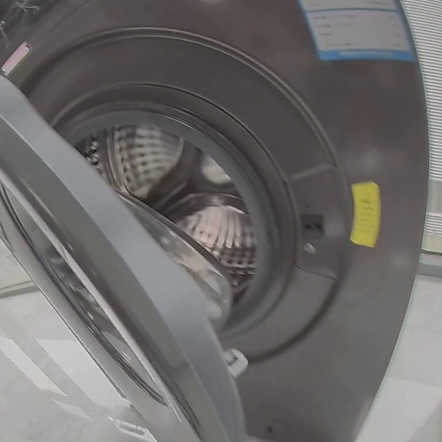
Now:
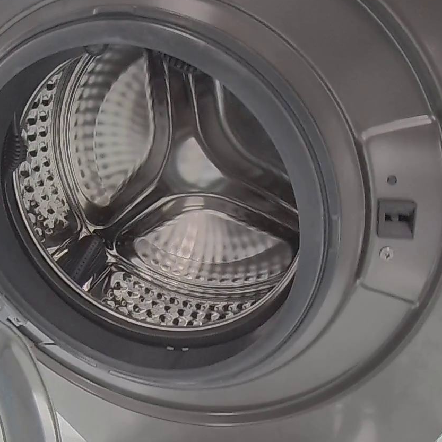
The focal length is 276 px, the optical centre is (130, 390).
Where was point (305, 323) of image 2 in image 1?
[265, 291]
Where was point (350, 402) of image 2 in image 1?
[305, 349]
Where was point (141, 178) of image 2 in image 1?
[173, 178]
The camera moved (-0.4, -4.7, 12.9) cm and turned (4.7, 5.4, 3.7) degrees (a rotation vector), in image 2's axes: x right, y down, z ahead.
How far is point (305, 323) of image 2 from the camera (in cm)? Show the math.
In image 1: (265, 291)
Lens distortion: too large to triangulate
Depth by eye ≈ 16.1 cm
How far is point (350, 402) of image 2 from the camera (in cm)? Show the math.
In image 1: (305, 349)
Lens distortion: too large to triangulate
Depth by eye ≈ 19.4 cm
